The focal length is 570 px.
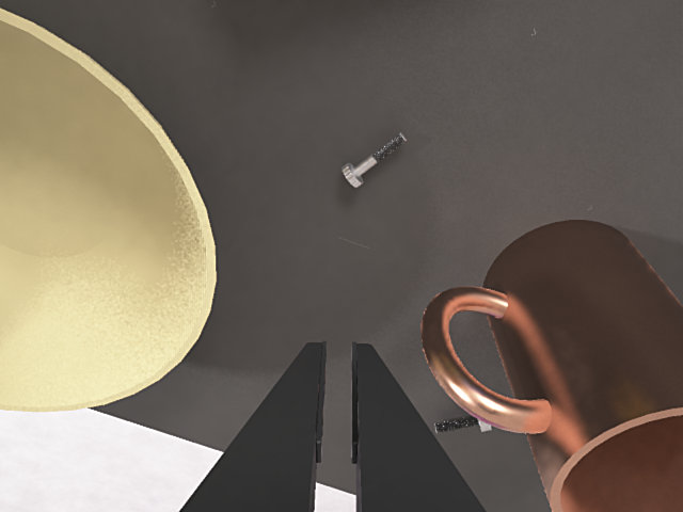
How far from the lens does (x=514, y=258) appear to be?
233 millimetres

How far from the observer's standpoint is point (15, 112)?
0.205 m

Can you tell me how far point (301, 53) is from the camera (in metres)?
0.198

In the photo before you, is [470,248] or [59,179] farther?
[470,248]

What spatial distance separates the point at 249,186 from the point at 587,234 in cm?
13.4

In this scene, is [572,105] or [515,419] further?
[572,105]

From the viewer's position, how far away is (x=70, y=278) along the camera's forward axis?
0.243 meters

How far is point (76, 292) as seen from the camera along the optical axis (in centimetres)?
24.3

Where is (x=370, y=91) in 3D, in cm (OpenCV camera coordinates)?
(1.1, -5.9, 20.5)

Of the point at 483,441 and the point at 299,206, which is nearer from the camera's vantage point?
the point at 299,206

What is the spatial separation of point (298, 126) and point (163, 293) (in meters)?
0.084

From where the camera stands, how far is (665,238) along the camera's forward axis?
240 mm

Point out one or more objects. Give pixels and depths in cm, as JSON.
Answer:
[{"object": "mug", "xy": [577, 365], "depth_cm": 17.7}, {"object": "bowl", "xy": [90, 233], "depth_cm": 23.3}, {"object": "bolt", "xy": [370, 161], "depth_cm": 21.3}]

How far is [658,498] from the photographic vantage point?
19.8 centimetres

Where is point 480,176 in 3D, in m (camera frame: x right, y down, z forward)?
(0.054, -0.031, 0.224)

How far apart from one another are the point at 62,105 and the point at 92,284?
3.01 inches

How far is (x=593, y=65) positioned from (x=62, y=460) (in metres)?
1.563

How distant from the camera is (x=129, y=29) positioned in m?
0.194
